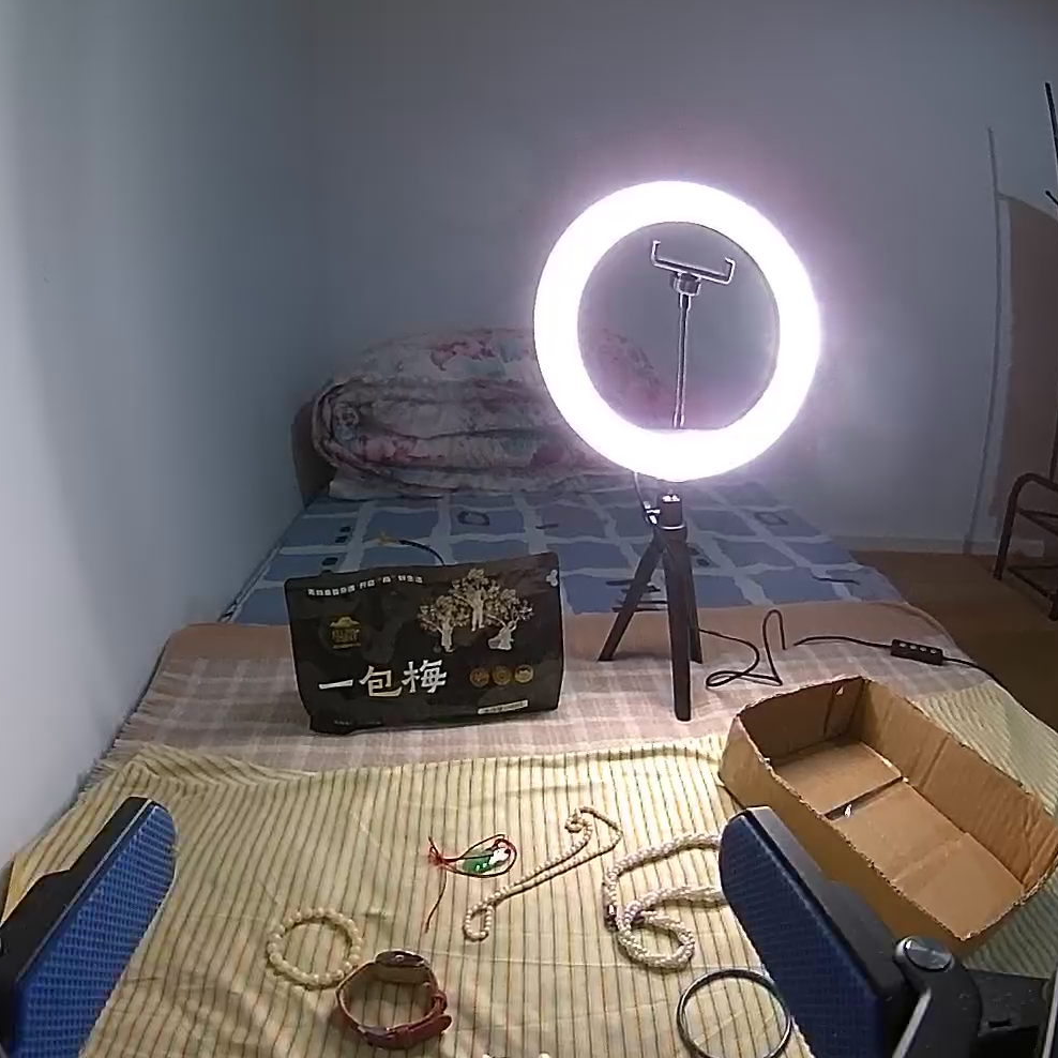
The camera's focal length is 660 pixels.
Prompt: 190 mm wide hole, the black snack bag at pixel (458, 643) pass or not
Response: Yes

